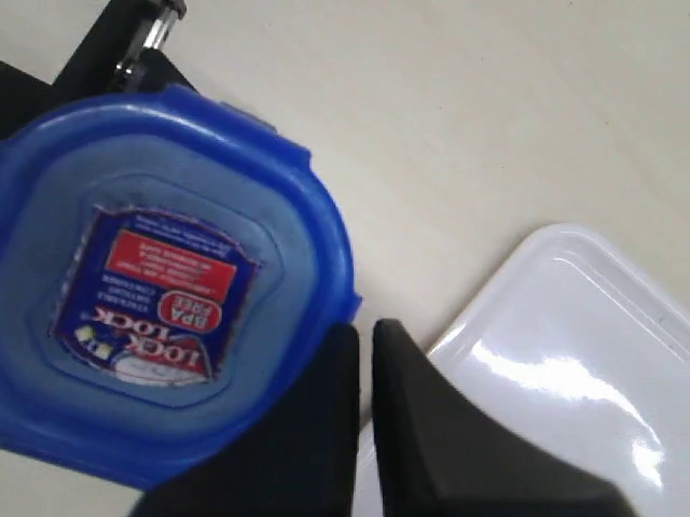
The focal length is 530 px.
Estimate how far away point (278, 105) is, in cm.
32.3
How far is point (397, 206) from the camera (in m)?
0.321
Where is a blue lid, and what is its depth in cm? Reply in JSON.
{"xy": [176, 257], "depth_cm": 12.8}
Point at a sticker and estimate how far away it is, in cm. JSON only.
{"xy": [156, 290], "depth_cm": 12.8}
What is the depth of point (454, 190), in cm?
32.4
